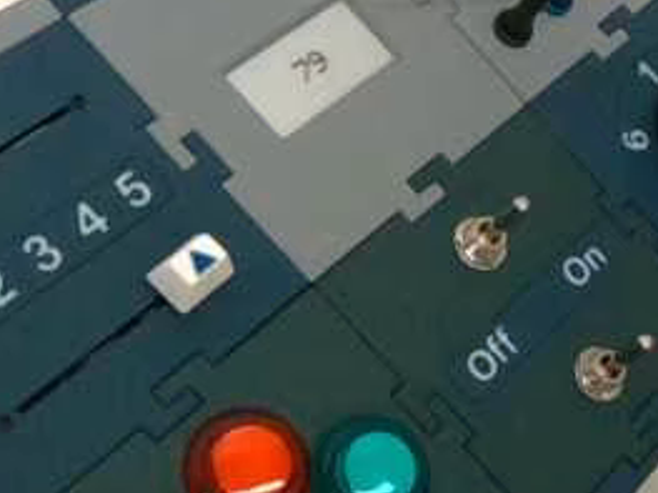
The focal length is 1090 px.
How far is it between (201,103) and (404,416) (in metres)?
0.11

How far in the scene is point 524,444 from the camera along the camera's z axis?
30.7cm

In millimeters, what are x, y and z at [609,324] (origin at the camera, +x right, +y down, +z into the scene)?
(88, 24, 330)

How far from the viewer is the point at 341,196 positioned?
0.32 m

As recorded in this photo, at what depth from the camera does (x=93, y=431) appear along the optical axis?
0.28 m

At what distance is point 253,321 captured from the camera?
300 mm

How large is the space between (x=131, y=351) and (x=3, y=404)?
0.03 meters

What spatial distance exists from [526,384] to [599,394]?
24mm

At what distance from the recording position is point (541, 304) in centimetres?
32.7

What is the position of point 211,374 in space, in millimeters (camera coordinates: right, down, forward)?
(-30, 34, 291)

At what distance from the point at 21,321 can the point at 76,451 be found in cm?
3.6

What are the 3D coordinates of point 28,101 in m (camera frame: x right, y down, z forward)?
(-0.078, -0.037, 0.307)

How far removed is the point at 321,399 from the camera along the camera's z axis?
29.7 centimetres

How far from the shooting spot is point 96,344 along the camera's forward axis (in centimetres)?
28.6

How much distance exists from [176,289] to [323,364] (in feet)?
0.15

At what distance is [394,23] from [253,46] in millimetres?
47

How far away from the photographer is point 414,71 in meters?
0.35

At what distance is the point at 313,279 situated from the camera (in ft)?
1.02
